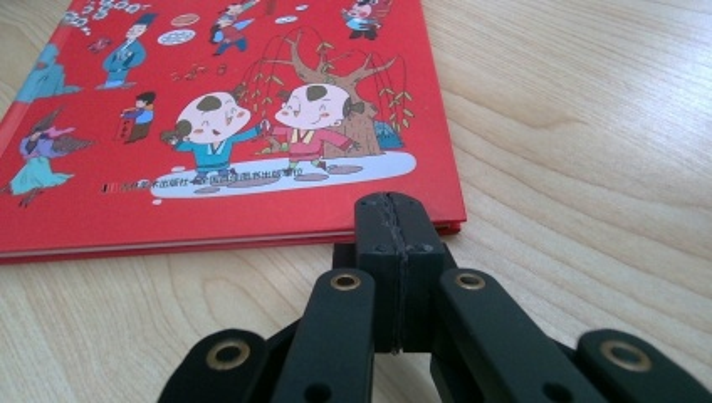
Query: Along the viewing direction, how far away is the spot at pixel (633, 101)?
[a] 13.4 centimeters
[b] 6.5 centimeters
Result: a
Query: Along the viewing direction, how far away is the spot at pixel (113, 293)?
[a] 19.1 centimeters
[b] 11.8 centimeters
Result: b
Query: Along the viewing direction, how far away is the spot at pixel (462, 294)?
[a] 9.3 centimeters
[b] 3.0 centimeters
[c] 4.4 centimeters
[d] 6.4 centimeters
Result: d
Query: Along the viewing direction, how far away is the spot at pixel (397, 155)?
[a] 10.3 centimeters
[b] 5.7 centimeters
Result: a
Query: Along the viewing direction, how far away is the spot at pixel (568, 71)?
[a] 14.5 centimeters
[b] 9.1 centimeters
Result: a
